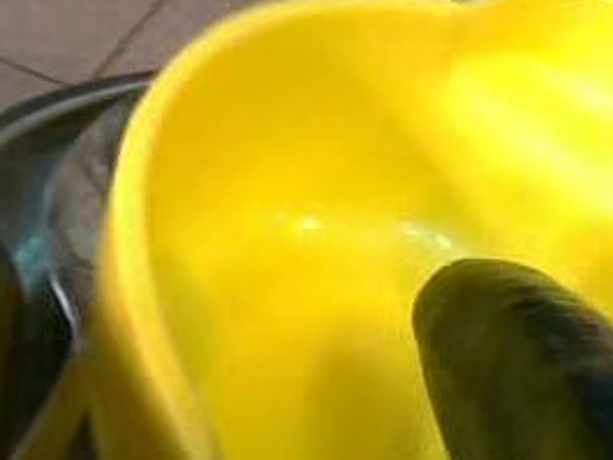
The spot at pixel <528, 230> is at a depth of 6.5 in.
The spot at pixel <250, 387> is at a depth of 5.4 in.
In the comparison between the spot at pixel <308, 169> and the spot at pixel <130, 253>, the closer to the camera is the spot at pixel <130, 253>.
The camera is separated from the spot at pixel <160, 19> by 9.8 in.
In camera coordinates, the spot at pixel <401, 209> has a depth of 6.5 in.
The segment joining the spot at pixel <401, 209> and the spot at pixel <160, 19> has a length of 4.5 in.
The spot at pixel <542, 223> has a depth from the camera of 6.5 in.
